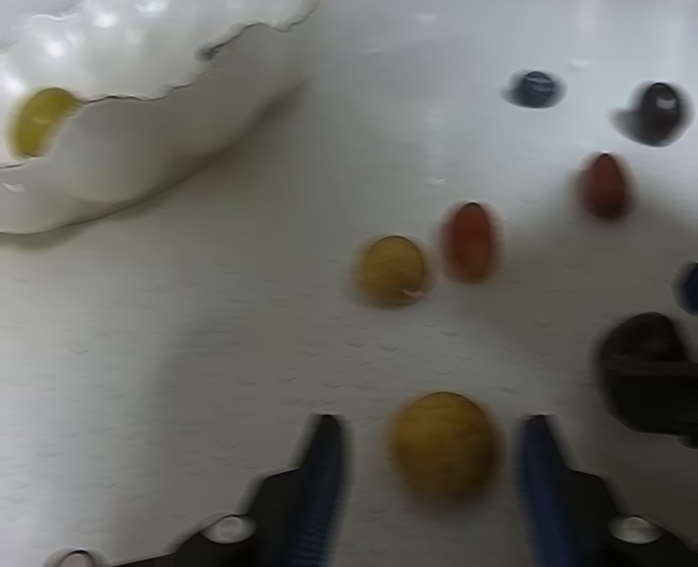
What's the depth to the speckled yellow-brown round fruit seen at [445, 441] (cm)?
11.9

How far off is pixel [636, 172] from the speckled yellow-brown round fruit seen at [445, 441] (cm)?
15.5

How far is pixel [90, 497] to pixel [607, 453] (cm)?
15.4

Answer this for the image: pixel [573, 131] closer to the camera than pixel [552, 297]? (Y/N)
N

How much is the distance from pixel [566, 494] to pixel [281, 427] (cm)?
9.1

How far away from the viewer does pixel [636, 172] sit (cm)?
20.2

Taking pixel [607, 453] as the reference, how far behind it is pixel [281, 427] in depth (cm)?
2.5

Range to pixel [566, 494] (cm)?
8.3

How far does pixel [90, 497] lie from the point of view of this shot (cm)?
14.7

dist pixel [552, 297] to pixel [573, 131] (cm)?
10.5

